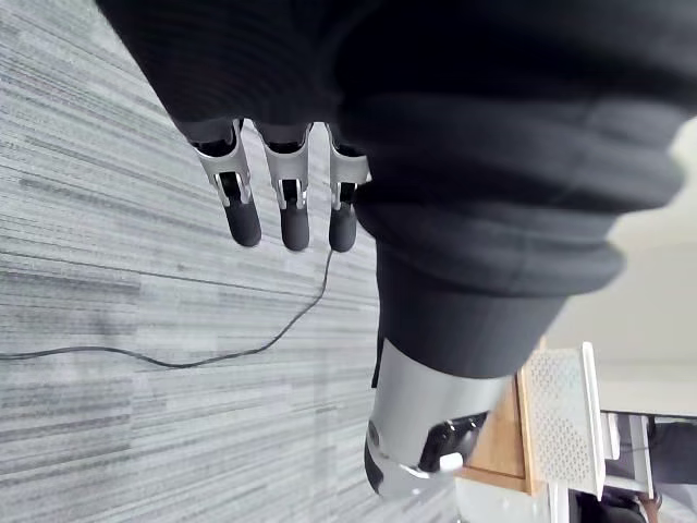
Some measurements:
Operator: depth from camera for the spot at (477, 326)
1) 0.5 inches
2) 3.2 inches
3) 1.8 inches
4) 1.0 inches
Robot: 2
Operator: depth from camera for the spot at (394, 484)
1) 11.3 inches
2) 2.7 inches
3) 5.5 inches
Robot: 3
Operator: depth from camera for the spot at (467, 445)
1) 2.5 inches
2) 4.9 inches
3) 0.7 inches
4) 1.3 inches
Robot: 2
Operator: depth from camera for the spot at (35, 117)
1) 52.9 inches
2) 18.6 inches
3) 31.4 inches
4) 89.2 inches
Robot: 2
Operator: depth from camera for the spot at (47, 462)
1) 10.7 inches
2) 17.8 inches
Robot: 2
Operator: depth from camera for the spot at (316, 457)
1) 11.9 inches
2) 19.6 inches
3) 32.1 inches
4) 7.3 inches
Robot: 3
